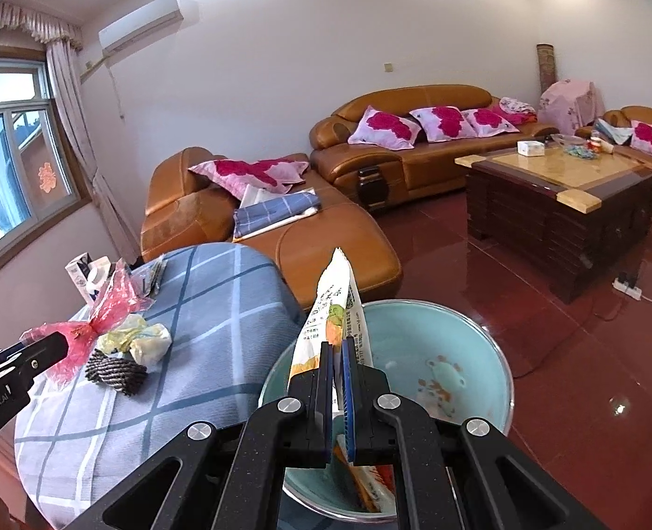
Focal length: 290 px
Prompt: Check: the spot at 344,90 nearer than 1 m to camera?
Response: no

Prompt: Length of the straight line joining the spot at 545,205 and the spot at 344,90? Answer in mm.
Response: About 2173 mm.

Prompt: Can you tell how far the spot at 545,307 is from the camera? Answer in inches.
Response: Looks like 35.6 in.

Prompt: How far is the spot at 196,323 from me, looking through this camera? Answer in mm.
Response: Looks like 347 mm.

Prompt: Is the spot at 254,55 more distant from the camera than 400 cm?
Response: no

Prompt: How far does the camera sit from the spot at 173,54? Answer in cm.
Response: I'd say 183.0 cm.

